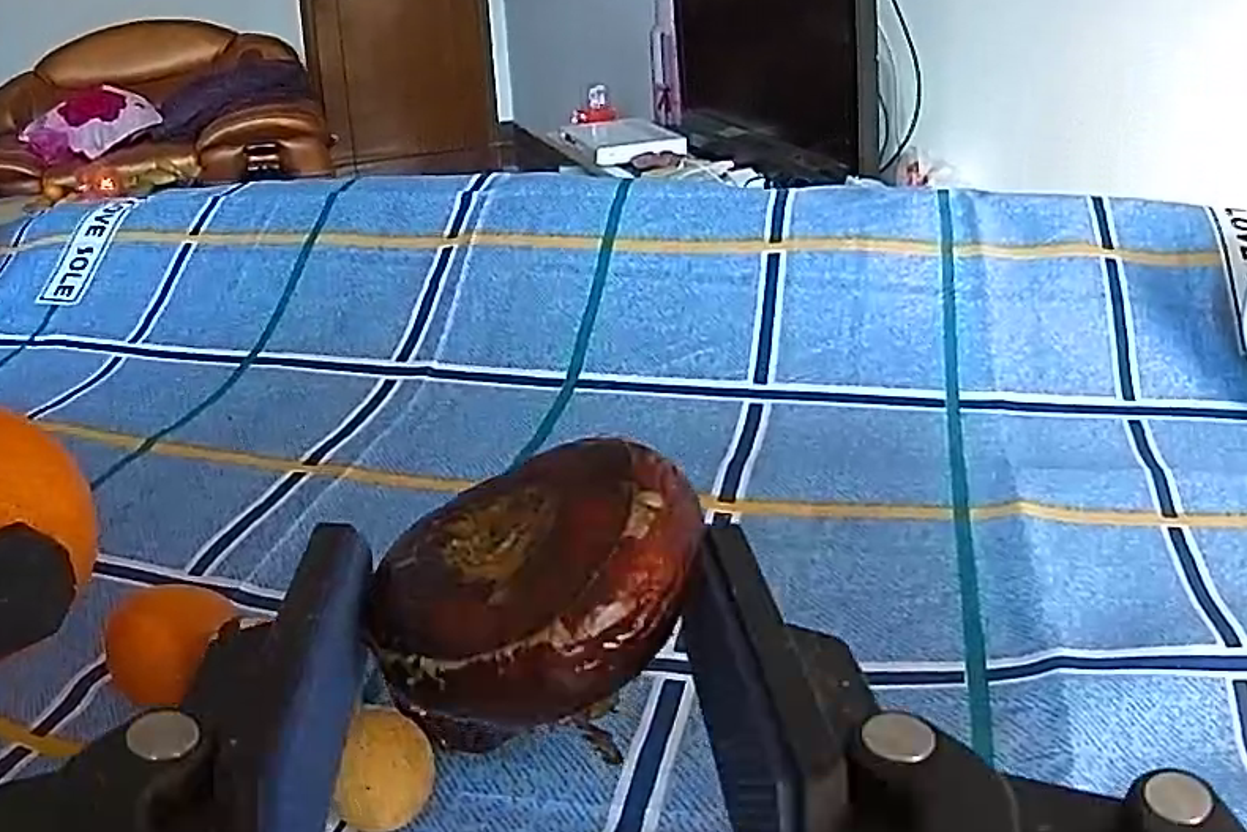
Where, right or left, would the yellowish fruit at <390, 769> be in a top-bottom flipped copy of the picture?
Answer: Left
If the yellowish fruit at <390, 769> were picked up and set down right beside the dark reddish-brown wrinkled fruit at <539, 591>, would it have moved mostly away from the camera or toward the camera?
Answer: Toward the camera
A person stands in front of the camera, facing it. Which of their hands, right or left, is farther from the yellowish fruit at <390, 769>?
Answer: Left
